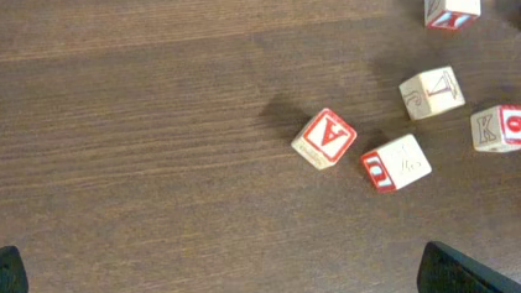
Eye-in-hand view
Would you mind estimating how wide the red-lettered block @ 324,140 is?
The physical width of the red-lettered block @ 324,140 comes out to 3.2 centimetres.
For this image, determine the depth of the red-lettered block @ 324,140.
The photo places the red-lettered block @ 324,140 at a depth of 28.0 centimetres.
